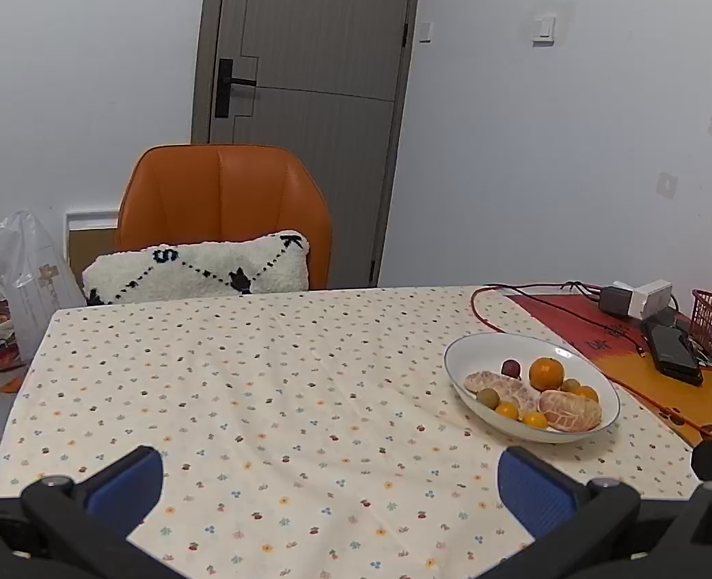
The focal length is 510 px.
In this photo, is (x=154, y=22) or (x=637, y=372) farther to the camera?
(x=154, y=22)

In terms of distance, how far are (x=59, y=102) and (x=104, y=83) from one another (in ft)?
0.613

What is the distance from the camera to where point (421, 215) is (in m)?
2.045

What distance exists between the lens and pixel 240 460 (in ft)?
1.318

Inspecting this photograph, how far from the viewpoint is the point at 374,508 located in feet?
1.227

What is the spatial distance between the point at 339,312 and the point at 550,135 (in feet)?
3.293

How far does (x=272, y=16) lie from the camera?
5.849 ft

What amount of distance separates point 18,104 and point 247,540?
1.913 metres

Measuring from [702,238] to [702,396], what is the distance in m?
0.486

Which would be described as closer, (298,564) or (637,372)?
(298,564)

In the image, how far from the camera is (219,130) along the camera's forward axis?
74.23 inches

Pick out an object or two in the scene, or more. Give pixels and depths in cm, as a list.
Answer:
- white cushion (203, 274): 96.4 cm
- orange chair (223, 195): 110.8 cm
- flowered tablecloth (271, 394): 50.3 cm
- white bowl (459, 356): 57.0 cm

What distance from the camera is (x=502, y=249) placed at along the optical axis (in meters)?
1.595

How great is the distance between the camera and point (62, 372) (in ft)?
1.562

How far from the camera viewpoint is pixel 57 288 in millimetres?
1596

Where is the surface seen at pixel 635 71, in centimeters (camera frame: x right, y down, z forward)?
(70.0, -55.7, 105.0)

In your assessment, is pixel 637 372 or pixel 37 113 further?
pixel 37 113

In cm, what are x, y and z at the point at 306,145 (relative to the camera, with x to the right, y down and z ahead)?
(-20.2, -60.3, 205.5)
